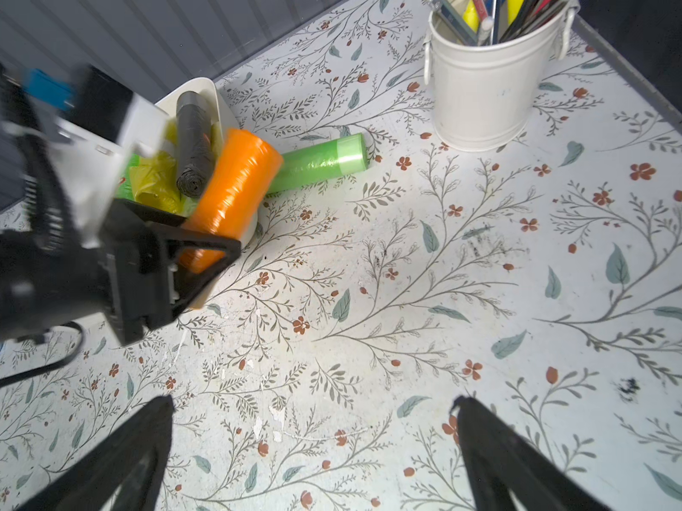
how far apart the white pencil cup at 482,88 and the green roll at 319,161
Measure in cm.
Best guess: 16.8 cm.

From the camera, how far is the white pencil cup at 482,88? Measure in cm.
Close to 24.8 cm.

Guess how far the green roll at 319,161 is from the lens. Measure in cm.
33.1 cm from the camera.

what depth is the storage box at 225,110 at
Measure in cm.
Depth: 37.8 cm.

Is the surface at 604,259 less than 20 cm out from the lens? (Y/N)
N

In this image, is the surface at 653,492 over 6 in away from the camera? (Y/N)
Y

